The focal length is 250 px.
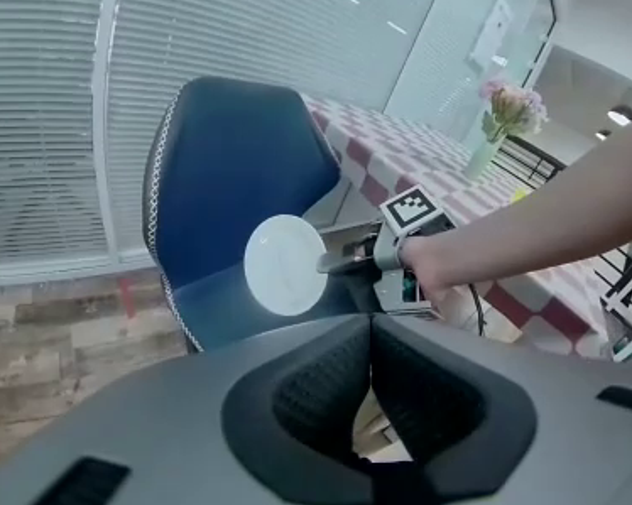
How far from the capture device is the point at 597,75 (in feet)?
5.182

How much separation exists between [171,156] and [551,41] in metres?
3.473

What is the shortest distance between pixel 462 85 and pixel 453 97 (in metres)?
0.104

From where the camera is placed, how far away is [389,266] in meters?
0.286

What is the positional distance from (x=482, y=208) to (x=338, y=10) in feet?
2.685

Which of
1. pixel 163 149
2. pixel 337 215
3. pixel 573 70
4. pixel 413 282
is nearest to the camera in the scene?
pixel 413 282

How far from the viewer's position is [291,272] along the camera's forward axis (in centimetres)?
40.6

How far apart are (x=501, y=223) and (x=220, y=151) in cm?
43.6

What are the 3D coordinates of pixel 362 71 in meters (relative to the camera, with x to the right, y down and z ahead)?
(0.166, -0.740, 0.863)

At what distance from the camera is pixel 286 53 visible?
26.99 inches

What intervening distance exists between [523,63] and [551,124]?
2.191 metres

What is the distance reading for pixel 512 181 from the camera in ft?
2.992

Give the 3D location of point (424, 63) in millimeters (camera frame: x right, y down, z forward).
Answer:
(521, -943, 960)

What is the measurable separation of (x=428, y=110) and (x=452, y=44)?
414 mm

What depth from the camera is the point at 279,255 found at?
0.407 m

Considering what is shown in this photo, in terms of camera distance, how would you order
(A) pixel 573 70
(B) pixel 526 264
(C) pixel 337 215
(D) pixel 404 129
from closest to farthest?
(B) pixel 526 264
(D) pixel 404 129
(C) pixel 337 215
(A) pixel 573 70

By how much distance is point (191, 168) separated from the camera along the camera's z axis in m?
0.388

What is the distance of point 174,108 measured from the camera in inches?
13.38

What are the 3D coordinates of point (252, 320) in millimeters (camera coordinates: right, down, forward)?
(-134, 143, 555)

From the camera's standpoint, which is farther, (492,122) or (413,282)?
(492,122)

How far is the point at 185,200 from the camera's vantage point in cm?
40.3

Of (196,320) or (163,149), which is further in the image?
(196,320)
